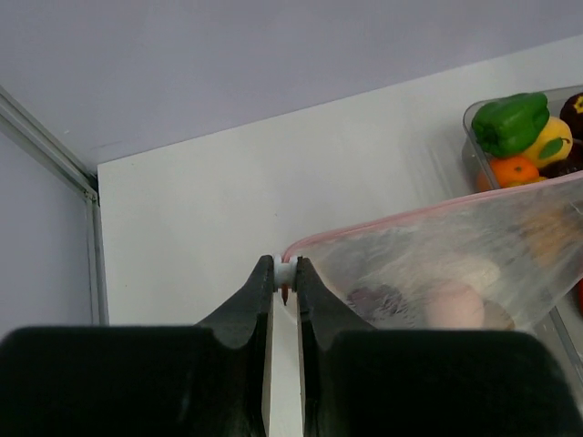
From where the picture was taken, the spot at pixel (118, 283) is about 0.509m away.
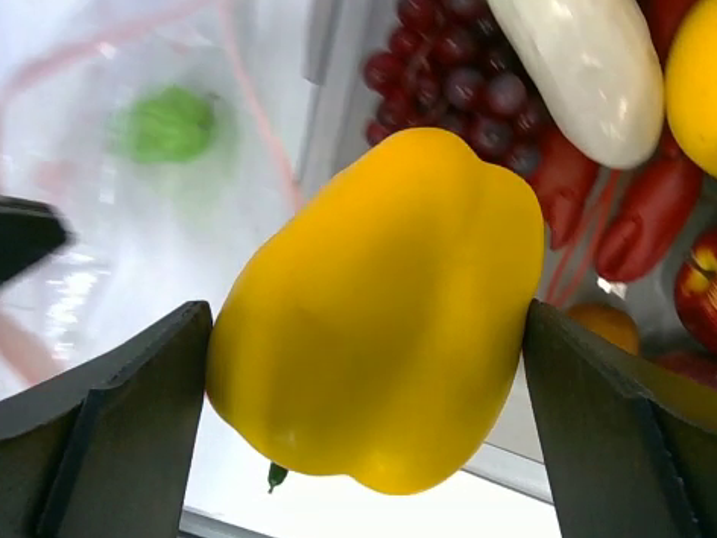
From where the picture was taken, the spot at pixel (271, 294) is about 0.123m away.
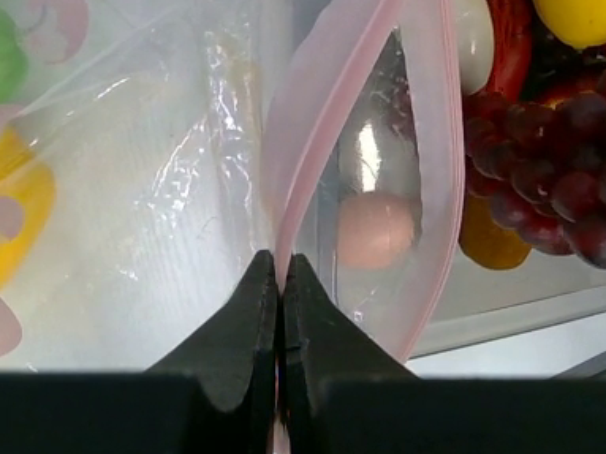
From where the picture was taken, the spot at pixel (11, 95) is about 0.282m away.
